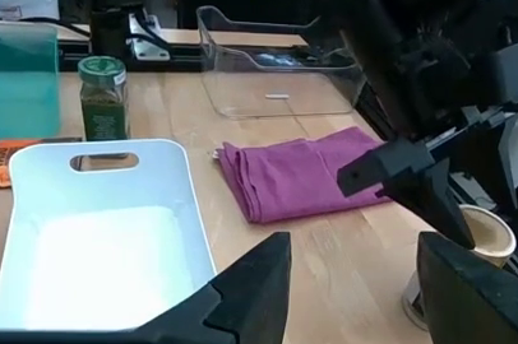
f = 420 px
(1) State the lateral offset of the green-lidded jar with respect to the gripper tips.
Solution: 0.224 meters to the left
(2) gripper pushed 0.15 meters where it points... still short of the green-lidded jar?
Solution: Yes
